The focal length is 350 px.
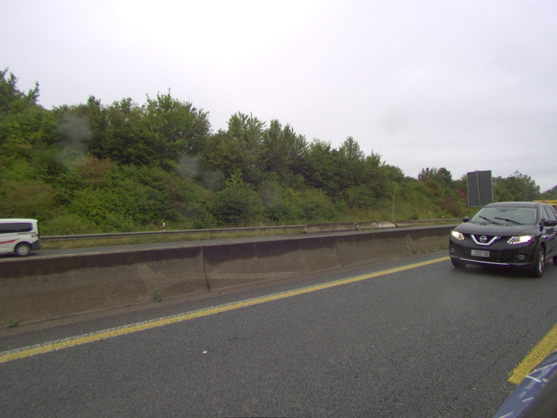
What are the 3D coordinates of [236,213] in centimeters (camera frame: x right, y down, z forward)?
(-410, 42, 3345)

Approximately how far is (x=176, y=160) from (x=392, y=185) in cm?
4567

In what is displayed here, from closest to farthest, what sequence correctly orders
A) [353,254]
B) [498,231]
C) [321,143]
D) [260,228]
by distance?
[498,231] → [353,254] → [260,228] → [321,143]

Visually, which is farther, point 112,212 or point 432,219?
point 432,219

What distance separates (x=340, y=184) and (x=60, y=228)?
3935cm

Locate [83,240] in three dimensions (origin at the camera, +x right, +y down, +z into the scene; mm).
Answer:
(-12220, 1931, 21024)

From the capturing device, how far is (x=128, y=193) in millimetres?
27212

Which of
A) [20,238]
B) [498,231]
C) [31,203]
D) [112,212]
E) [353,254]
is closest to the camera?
[498,231]

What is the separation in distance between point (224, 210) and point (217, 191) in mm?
3399

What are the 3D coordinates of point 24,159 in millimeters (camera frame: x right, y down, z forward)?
(-19928, -3734, 26082)

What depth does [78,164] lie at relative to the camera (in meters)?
26.4

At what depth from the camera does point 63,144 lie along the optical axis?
28.9 m

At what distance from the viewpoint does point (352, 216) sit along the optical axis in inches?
1710

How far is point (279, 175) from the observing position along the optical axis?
4529 cm

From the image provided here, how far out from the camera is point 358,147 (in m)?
54.8

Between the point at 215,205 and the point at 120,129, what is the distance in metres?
11.5

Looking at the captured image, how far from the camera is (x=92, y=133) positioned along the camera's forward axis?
96.8 ft

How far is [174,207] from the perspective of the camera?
29.9 m

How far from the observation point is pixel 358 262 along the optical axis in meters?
9.40

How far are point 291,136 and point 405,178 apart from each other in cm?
3344

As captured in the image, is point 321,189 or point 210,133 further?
point 321,189

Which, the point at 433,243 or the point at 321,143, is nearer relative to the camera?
the point at 433,243

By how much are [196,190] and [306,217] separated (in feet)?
45.5
